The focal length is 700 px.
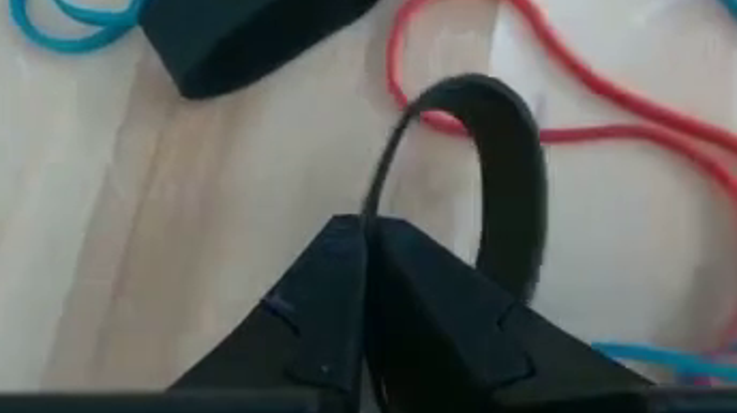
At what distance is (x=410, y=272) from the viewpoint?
0.289 feet

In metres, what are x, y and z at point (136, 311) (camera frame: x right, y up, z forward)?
(-0.046, -0.020, 0.137)

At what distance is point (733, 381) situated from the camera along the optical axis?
0.414 feet

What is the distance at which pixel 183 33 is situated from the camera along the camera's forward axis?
13.2cm

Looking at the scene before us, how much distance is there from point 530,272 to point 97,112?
0.094 meters

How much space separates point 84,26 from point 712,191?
134 millimetres

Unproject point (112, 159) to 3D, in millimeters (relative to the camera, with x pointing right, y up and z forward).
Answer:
(-54, 10, 144)

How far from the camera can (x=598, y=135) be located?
0.138 m

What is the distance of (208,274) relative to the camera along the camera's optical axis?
13.7 centimetres

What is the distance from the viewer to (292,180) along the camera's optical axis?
140 mm

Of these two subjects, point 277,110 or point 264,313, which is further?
point 277,110

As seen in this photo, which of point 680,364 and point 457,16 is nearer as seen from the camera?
point 680,364

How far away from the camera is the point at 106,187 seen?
0.142 meters

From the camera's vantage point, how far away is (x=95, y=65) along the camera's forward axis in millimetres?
149

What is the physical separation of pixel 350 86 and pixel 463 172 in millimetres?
29

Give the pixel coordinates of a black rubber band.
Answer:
(500,170)

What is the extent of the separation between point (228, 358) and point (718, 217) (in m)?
0.104

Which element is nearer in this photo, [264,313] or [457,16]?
[264,313]
